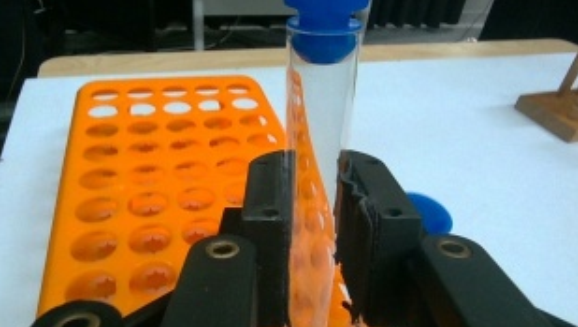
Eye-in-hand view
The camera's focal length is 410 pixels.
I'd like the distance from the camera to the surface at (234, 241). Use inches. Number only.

2.9

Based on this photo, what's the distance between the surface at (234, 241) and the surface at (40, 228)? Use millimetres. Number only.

211

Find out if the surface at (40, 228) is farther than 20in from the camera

no

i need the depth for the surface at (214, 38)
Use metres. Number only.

2.065

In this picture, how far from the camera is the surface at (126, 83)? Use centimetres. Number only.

28.2

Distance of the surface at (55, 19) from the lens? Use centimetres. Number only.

165.2

